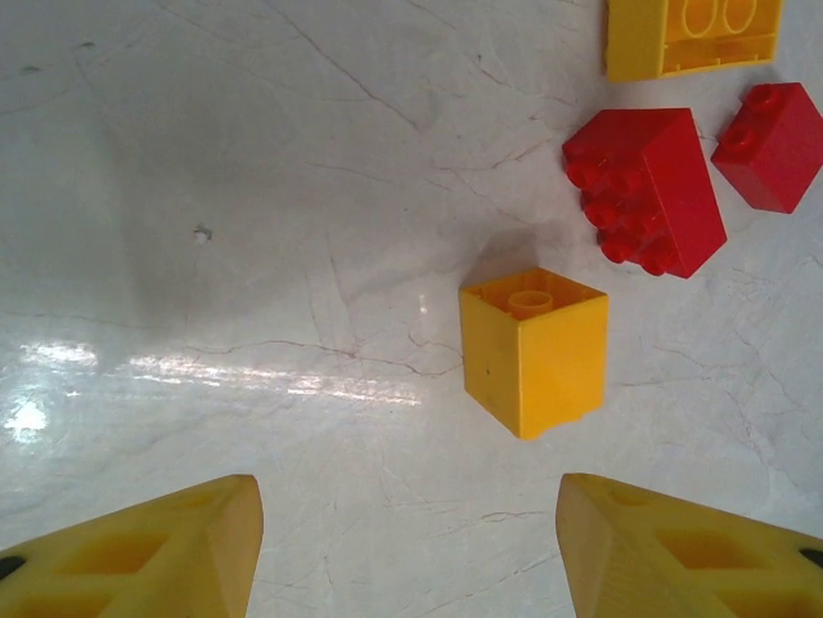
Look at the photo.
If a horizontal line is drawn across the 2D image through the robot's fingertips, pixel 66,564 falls below it.
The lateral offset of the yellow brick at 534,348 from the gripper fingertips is 35mm to the right.
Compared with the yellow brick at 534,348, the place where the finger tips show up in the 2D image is lower.
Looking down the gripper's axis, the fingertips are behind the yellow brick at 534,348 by 51mm.
